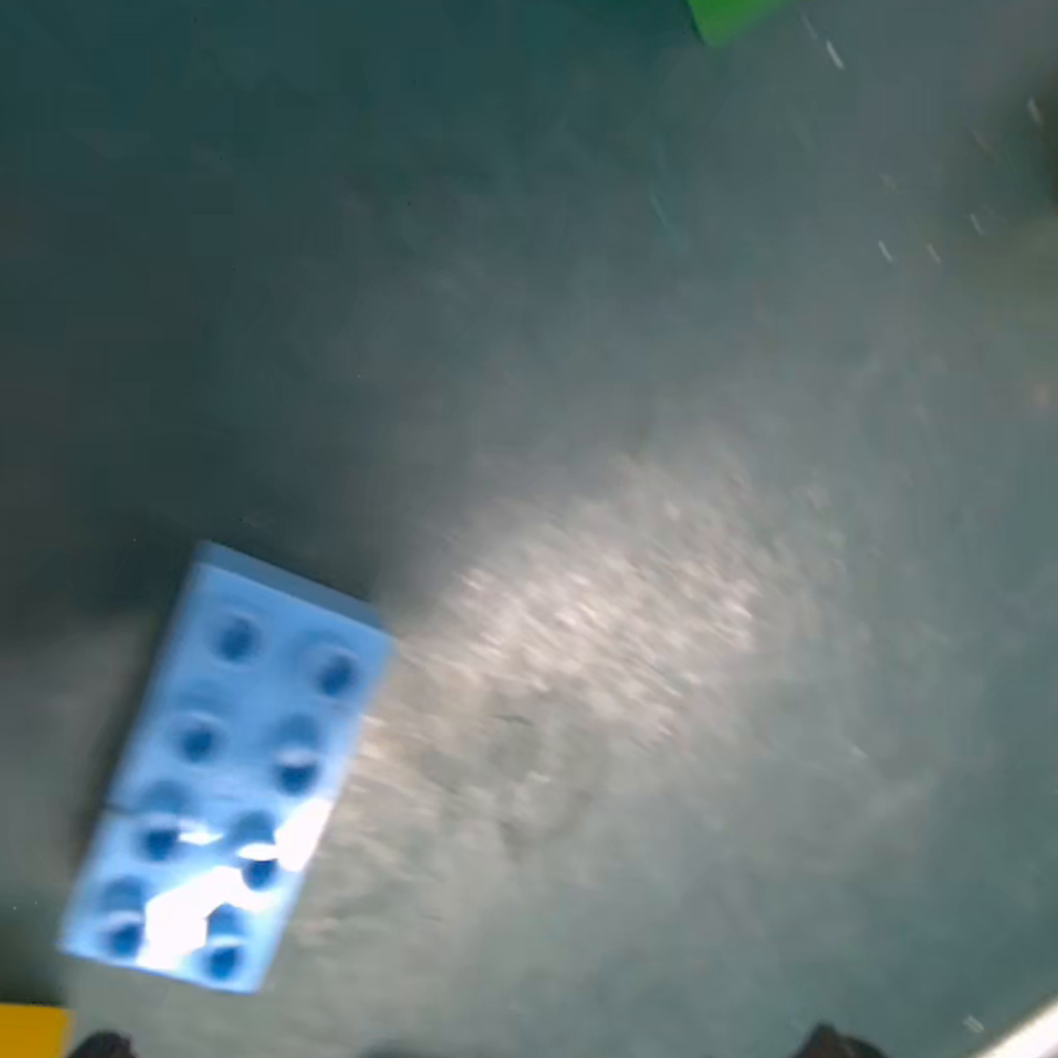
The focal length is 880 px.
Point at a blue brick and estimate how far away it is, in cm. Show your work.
Position in the image: (236, 760)
Endpoints: (157, 972), (301, 580)
Apparent span = sqrt((301 - 157)^2 + (972 - 580)^2) = 418 px
Actual span ≈ 6.3 cm
Distance = focal length * actual span / apparent span = 880 * 6.3 / 418 = 13.3 cm
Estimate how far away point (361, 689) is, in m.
0.14
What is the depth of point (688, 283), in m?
0.16
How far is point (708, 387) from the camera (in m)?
0.16
